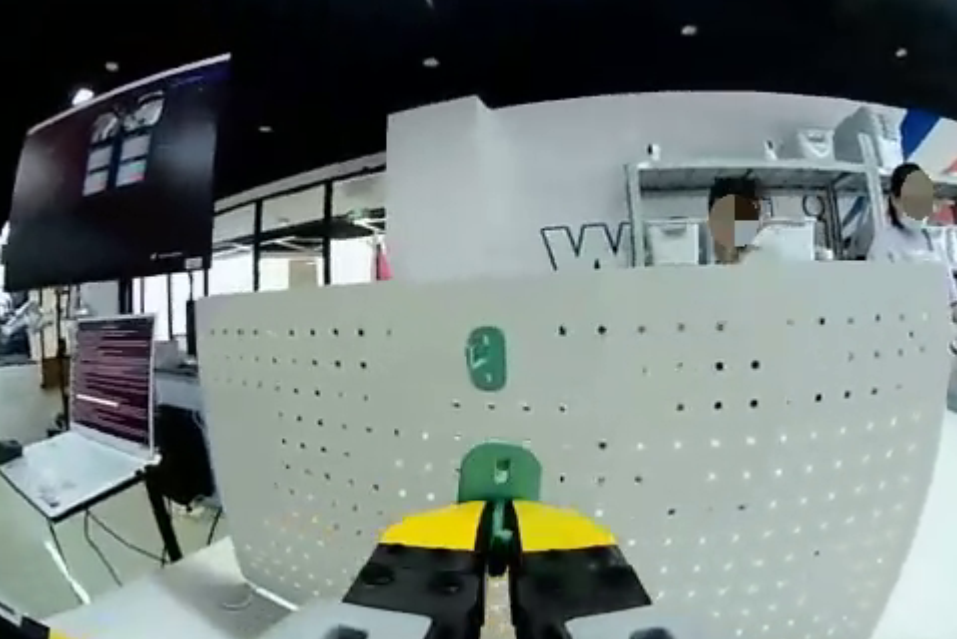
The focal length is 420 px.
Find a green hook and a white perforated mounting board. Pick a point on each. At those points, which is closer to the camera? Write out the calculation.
Green hook: at (485, 357), depth ≈ 28.7 cm
White perforated mounting board: at (707, 451), depth ≈ 24.2 cm
Depths: 24.2 < 28.7
Answer: white perforated mounting board
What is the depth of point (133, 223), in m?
0.47
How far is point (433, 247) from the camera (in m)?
2.83
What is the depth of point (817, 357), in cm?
21.9
